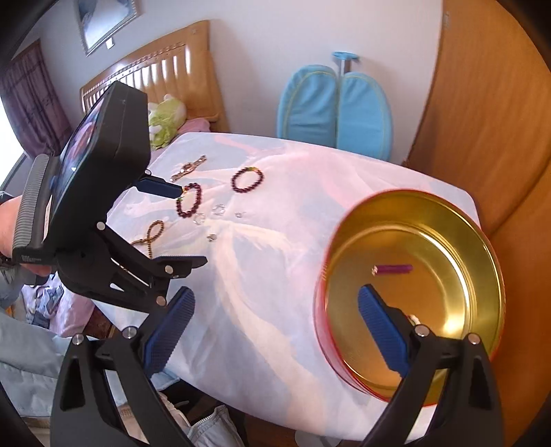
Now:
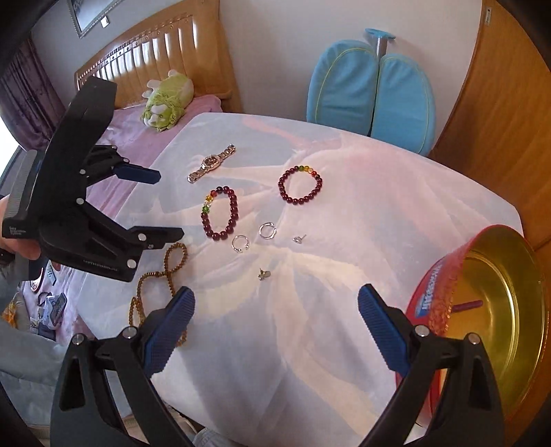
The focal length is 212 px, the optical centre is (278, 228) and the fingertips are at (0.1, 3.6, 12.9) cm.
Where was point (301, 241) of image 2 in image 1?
[241, 216]
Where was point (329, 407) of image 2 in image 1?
[252, 345]
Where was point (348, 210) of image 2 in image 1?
[281, 194]
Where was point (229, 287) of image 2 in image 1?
[188, 246]
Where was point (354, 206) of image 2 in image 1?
[286, 192]
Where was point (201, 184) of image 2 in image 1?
[179, 182]
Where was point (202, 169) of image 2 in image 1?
[181, 172]
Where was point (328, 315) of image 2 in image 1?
[254, 265]
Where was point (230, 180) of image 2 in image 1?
[199, 179]
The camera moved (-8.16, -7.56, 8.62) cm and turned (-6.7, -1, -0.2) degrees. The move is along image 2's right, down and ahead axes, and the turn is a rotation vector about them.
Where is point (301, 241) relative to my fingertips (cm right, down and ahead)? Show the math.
Same point in image 1: (241, 216)
Lens distortion: small
Without the rotation = (241, 216) rotated by (6.7, 1, 0.2) degrees = (244, 191)
Parallax in x = 244 - 301 = -57 px
Pixels from centre = 244 - 278 = -34 px
Depth = (focal length * move right - pixels from centre * move ahead) / parallax = (212 * (-8.16) - (-34) * 8.62) / (-57) = (-1729.92 - (-293.08)) / (-57) = -1436.84 / (-57) = 25.2 cm
Right of the camera = (x - centre x) * depth / focal length = (301 - 278) * 25.2 / 212 = 2.7 cm
Down from the camera = (y - centre y) * depth / focal length = (241 - 228) * 25.2 / 212 = 1.5 cm
From the fingertips = (right, down, depth) - fingertips = (2.7, 1.5, 25.2) - (0.1, 3.6, 12.9) = (2.6, -2.1, 12.3) cm
Between the fingers? no
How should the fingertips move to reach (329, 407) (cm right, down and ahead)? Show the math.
Same point in image 1: (252, 345)
Lens distortion: too large to triangulate
Estimated depth ~ 15.9 cm
Right of the camera ~ 5.4 cm
Down from the camera ~ 18.9 cm
From the fingertips = (right, down, depth) - fingertips = (5.4, 18.9, 15.9) - (0.1, 3.6, 12.9) = (5.3, 15.3, 3.0) cm
Between the fingers? no
